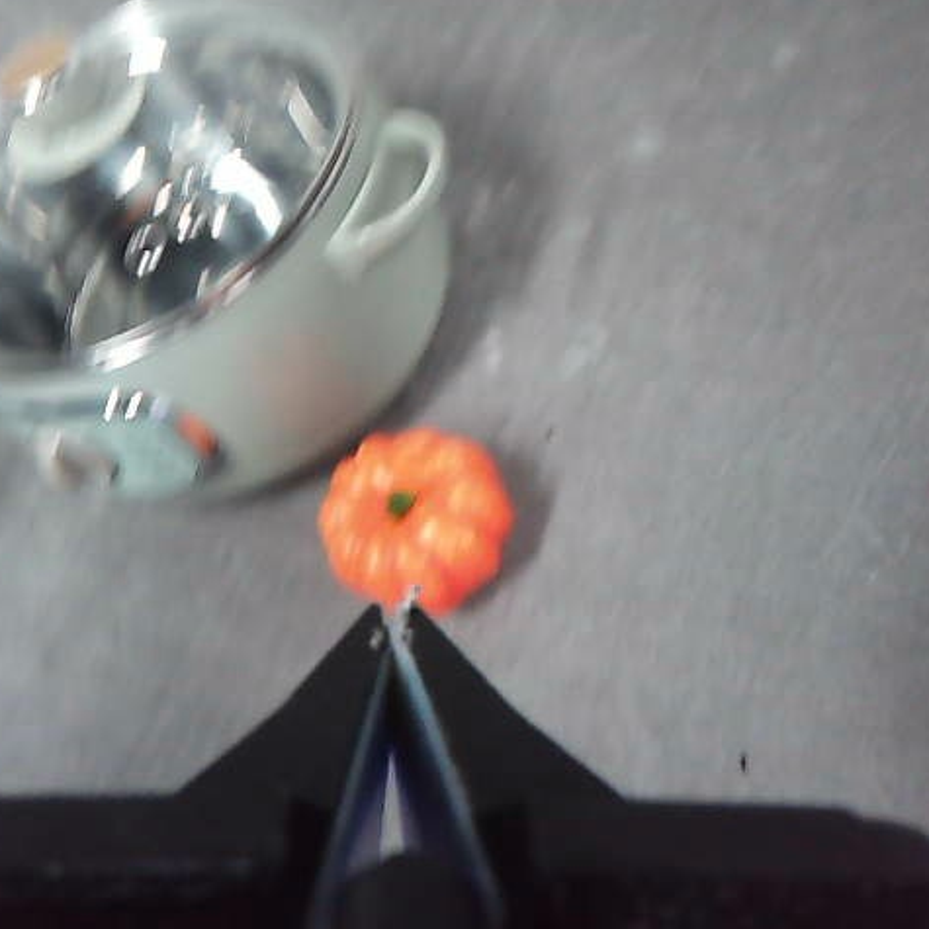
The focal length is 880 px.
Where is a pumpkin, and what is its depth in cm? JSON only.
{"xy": [417, 521], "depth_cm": 36.0}
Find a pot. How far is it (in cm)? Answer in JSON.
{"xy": [282, 372], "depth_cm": 37.6}
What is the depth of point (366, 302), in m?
0.38
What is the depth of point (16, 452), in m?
0.54
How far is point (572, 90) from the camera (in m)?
0.52
